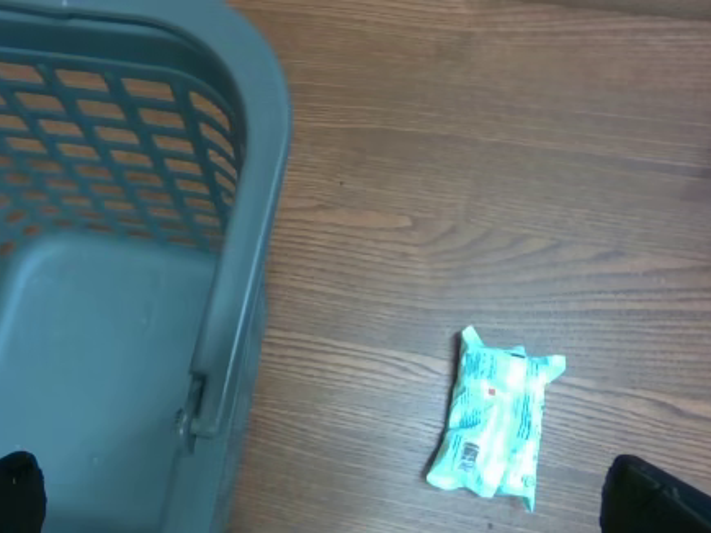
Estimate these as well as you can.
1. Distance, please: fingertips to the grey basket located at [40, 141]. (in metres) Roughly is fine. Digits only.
0.30
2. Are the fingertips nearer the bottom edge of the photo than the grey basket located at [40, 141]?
yes
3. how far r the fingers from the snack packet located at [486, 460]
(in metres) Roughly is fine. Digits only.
0.34
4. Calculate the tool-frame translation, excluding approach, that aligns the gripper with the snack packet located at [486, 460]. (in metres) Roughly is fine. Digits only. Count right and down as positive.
(0.13, 0.22)
